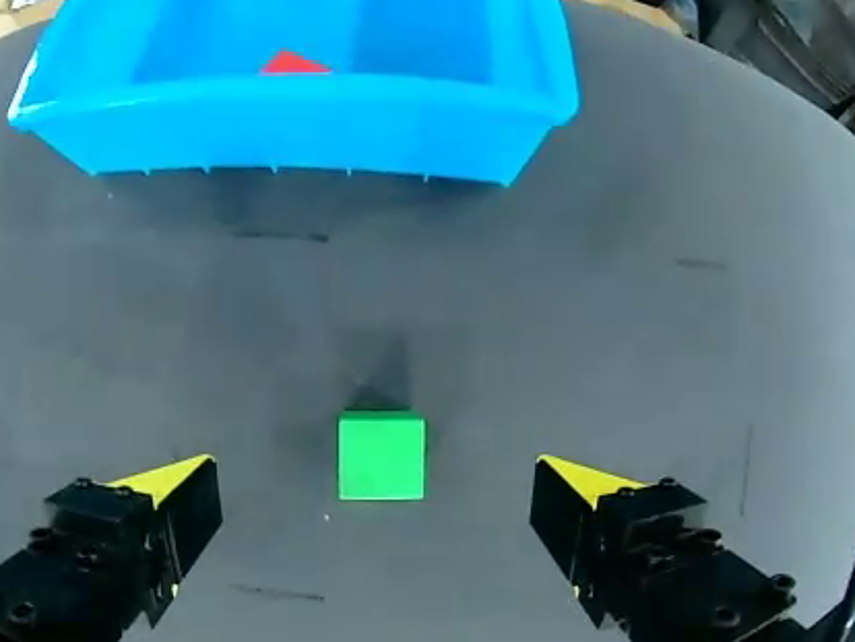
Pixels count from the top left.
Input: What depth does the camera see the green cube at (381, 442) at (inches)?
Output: 5.6 in.
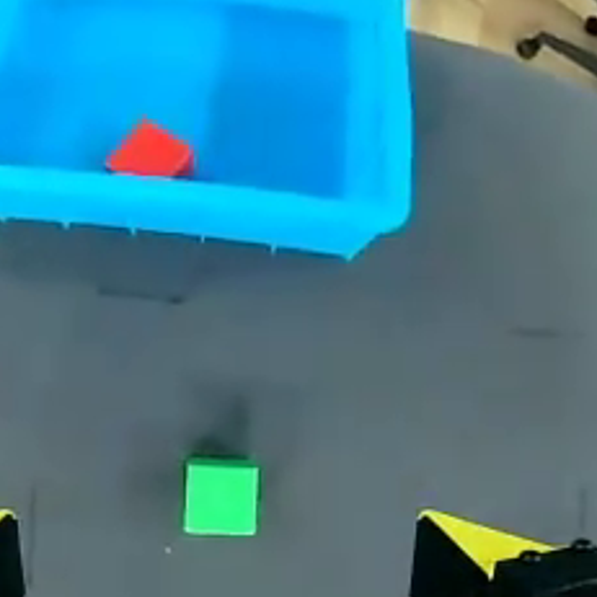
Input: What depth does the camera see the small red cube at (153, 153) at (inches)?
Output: 9.2 in.
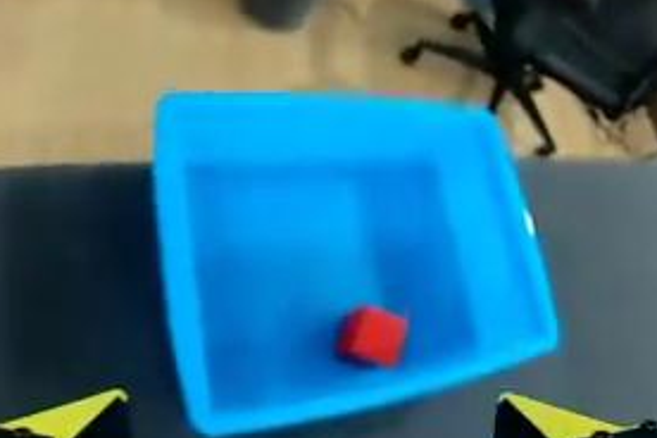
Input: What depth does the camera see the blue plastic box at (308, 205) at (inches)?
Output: 13.1 in.
